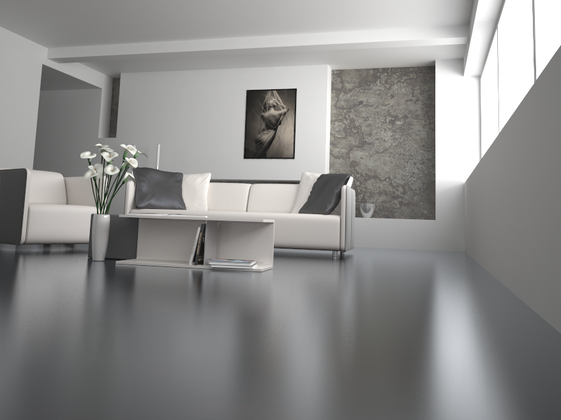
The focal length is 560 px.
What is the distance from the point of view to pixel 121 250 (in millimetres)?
4009

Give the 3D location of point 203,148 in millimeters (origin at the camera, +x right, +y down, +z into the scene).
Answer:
(-1116, -900, 8133)

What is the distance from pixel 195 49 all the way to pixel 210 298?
16.9 feet

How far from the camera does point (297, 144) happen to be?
777cm

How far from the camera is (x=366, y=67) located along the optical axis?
25.4 ft

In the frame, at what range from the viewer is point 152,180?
5.85 meters

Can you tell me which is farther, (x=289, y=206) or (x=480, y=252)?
(x=289, y=206)

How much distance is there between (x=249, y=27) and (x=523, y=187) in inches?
179

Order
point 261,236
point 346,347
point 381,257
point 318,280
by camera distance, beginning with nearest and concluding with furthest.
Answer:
point 346,347
point 318,280
point 261,236
point 381,257

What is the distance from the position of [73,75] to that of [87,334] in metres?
7.22

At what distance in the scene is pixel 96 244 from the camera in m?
3.81

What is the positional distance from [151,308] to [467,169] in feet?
19.7

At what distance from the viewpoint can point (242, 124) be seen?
799 cm

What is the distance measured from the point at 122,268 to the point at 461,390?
2.57 metres

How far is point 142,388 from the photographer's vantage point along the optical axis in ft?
3.49

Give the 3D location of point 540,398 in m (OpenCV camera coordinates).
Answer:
(0.49, 0.35, 1.09)

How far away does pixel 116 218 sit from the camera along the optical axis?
4025 millimetres

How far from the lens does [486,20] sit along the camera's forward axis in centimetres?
516

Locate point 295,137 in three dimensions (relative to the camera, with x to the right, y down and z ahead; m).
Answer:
(0.20, -1.00, 7.77)

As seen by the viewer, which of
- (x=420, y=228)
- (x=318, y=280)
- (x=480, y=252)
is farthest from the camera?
(x=420, y=228)

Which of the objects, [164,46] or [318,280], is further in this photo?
[164,46]

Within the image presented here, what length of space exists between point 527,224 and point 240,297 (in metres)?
1.22

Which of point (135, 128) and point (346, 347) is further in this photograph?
point (135, 128)
